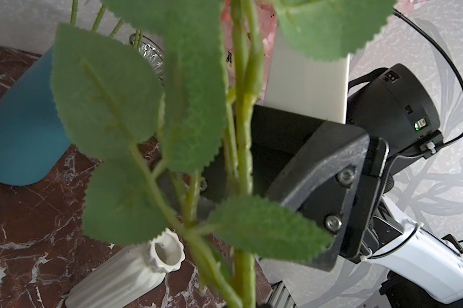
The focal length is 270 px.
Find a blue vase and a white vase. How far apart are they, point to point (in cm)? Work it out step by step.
Blue vase: at (18, 143), depth: about 34.7 cm
White vase: at (135, 270), depth: about 31.7 cm
Gap across the image: about 21.4 cm
Depth gap = 34.7 - 31.7 = 3.0 cm
Straight-line distance = sqrt(gap across the image^2 + depth gap^2) = sqrt(21.4^2 + 3.0^2) = 21.6 cm
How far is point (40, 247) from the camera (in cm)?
38.7
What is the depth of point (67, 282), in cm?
39.2
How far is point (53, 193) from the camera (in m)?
0.44
